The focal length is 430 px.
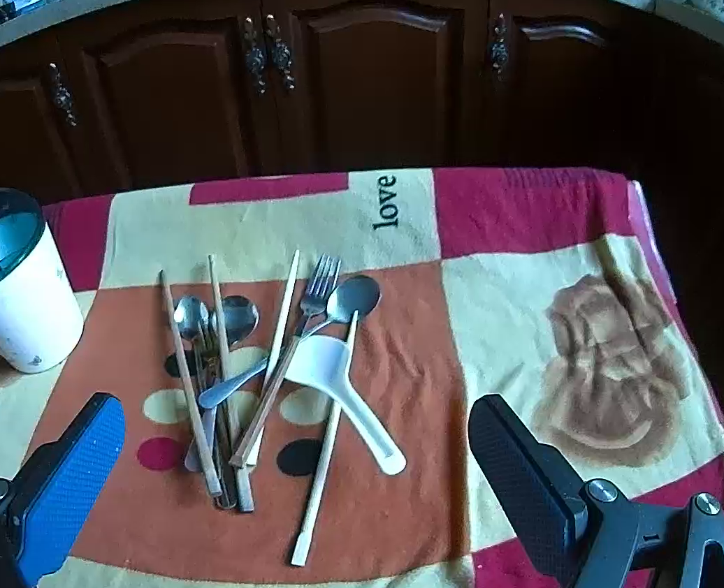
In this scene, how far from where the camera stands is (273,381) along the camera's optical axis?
301mm

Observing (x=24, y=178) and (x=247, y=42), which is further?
(x=24, y=178)

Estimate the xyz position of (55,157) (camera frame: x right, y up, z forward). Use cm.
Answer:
(-64.9, 29.7, 72.2)

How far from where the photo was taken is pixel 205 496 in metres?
0.25

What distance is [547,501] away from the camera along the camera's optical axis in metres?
0.07

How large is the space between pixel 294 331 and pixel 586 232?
0.32 meters

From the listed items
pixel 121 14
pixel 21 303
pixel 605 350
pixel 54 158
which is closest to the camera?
pixel 21 303

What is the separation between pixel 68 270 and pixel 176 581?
13.37 inches

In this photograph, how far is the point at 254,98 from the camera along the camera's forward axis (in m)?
0.71

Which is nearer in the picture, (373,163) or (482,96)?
(482,96)

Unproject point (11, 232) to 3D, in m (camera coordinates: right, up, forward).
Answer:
(-0.315, 0.055, 0.294)

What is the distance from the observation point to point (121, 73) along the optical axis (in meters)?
0.63

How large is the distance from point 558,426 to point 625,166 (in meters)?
0.84

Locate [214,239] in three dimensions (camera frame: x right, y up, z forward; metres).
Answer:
(-0.143, 0.053, 0.401)

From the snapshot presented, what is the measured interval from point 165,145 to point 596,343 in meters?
0.80

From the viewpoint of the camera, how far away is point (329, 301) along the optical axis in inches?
14.66

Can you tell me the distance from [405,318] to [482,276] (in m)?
0.09

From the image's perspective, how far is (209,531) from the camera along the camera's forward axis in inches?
9.19

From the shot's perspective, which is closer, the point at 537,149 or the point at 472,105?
the point at 472,105

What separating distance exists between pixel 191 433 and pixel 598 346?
33.7 centimetres

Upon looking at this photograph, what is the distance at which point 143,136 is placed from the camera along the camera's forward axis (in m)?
0.73

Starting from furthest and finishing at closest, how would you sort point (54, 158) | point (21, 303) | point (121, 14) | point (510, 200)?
point (54, 158)
point (121, 14)
point (510, 200)
point (21, 303)

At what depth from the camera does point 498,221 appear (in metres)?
0.41
